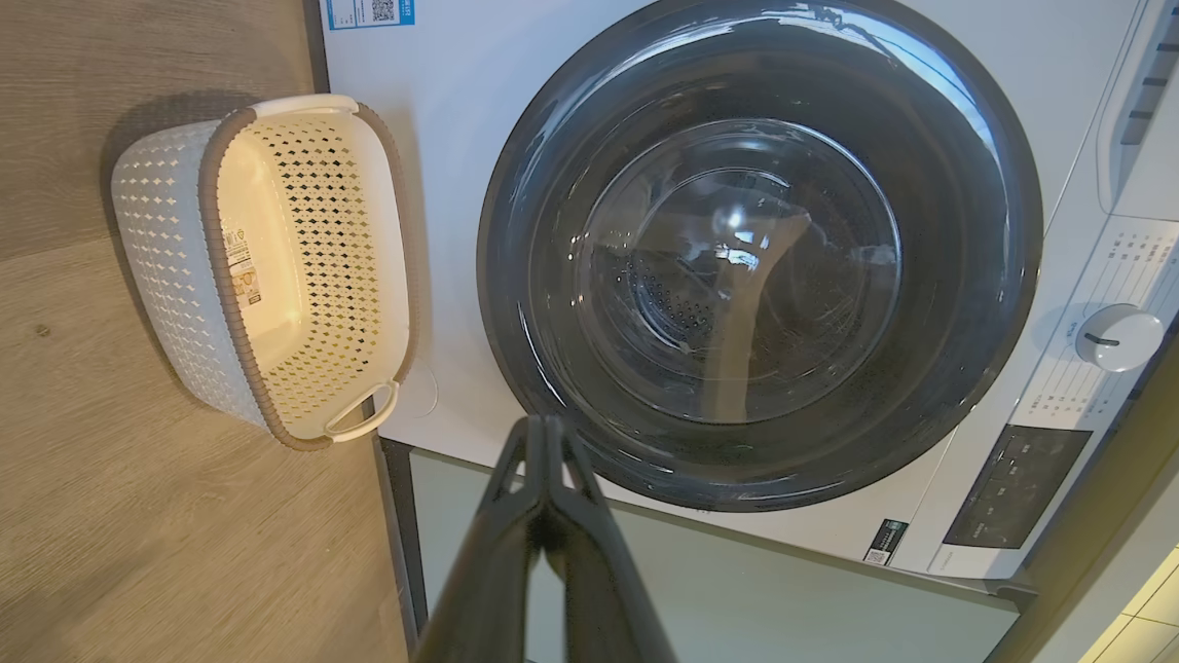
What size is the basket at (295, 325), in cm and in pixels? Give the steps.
Physical size ≈ 30.1 cm
Endpoints: (234, 113), (329, 444)
Size in the image = √((329 - 234)² + (444 - 113)²) = 344 px
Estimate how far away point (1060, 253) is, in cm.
41.8
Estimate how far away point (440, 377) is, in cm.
68.3
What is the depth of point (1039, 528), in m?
0.523
